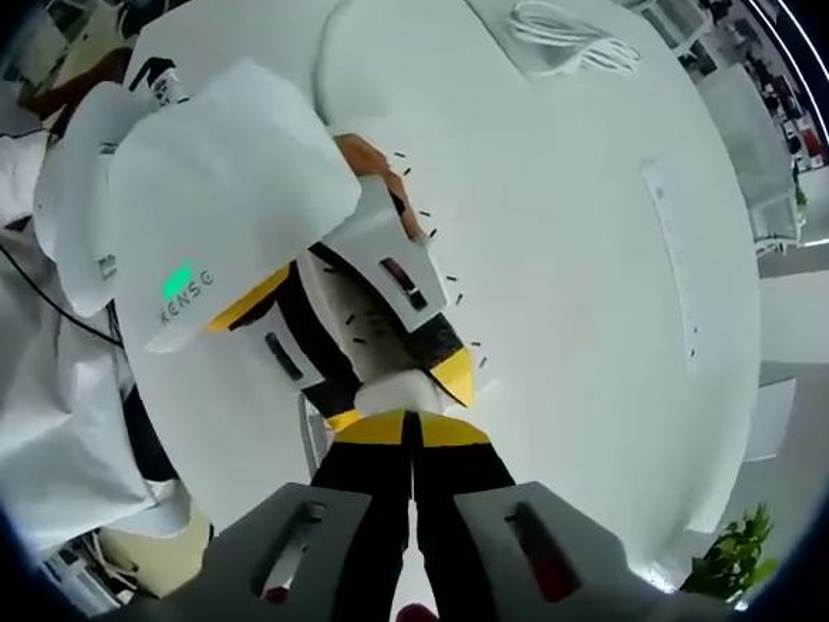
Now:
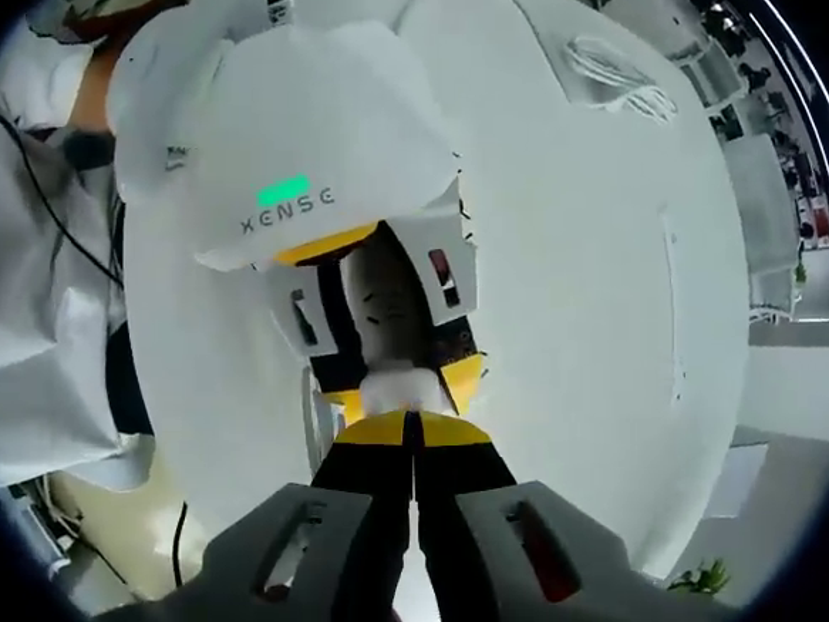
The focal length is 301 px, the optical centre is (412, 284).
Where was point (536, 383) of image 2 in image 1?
[536, 368]
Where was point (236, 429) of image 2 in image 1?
[251, 460]
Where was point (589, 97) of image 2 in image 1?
[542, 64]
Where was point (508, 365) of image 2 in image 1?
[506, 352]
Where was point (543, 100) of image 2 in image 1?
[494, 77]
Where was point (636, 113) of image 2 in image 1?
[597, 69]
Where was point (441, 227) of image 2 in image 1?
[383, 235]
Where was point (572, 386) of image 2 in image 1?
[575, 363]
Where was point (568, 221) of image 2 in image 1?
[540, 196]
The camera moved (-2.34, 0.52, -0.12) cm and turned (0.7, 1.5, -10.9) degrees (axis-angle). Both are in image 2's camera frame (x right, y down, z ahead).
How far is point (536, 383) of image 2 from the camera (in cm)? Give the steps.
In image 1: (536, 368)
Lens distortion: too large to triangulate
Depth: about 22.8 cm
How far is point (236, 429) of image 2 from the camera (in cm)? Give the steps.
In image 1: (251, 460)
Lens distortion: too large to triangulate
Depth: about 17.3 cm
